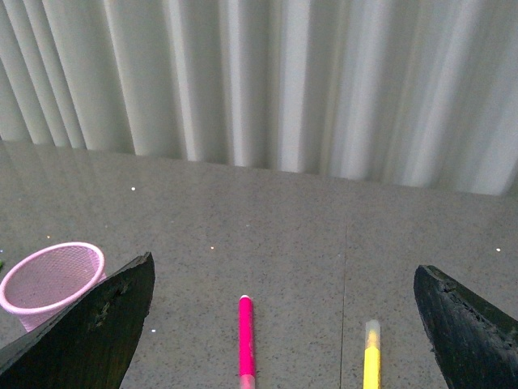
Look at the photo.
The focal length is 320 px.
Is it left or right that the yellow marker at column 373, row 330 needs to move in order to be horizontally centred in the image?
left

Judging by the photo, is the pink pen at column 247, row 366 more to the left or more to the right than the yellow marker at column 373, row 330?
left

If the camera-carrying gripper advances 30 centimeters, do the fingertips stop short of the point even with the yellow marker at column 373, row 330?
No.

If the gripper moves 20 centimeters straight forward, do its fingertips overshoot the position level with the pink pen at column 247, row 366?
Yes.

